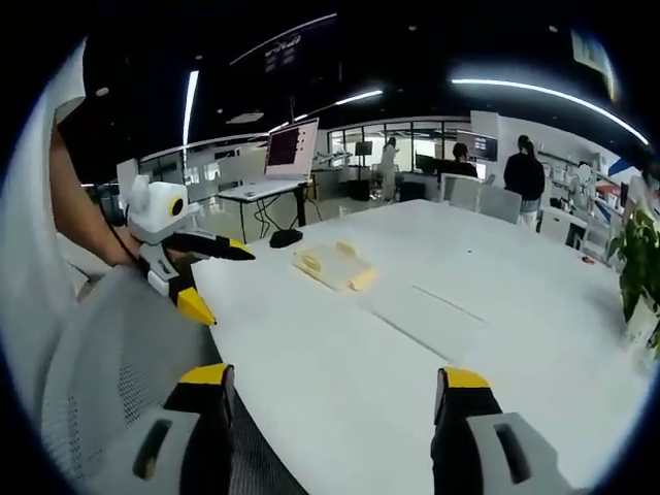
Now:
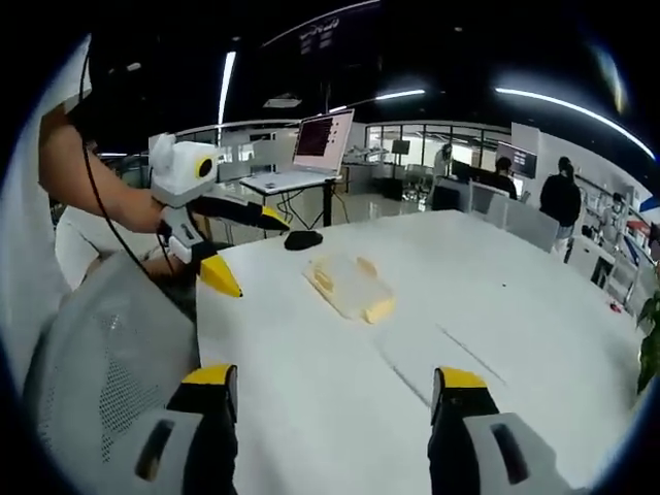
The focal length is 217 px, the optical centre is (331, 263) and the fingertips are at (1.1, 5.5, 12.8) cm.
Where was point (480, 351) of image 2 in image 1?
[460, 303]
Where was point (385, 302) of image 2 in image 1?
[367, 273]
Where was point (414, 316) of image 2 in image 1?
[394, 281]
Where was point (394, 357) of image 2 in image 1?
[383, 313]
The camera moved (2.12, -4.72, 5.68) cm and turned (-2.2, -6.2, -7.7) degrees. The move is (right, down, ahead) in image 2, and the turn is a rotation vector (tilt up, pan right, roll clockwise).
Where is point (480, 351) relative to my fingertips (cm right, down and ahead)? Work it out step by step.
Same point in image 1: (460, 303)
Lens distortion: too large to triangulate
Depth: about 24.6 cm
Right of the camera: about 21.9 cm
Down from the camera: about 12.9 cm
Offset = (right, down, depth) - fingertips = (21.9, 12.9, 24.6) - (1.1, 5.5, 12.8) = (20.8, 7.4, 11.8) cm
Would closing now pinch that exact spot? no
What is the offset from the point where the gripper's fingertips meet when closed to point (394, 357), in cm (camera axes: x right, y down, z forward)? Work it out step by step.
Same point in image 1: (383, 313)
Lens distortion: too large to triangulate
Depth: about 25.6 cm
Right of the camera: about 8.2 cm
Down from the camera: about 12.2 cm
Offset = (right, down, depth) - fingertips = (8.2, 12.2, 25.6) - (1.1, 5.5, 12.8) = (7.1, 6.7, 12.8) cm
Would closing now pinch that exact spot? no
